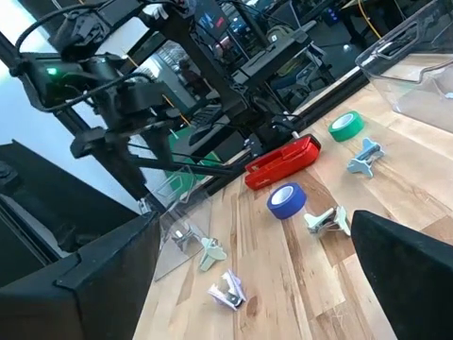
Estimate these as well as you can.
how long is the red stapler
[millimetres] roughly 170 mm
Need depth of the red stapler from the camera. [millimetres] roughly 579 mm
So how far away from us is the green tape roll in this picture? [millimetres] roughly 550 mm
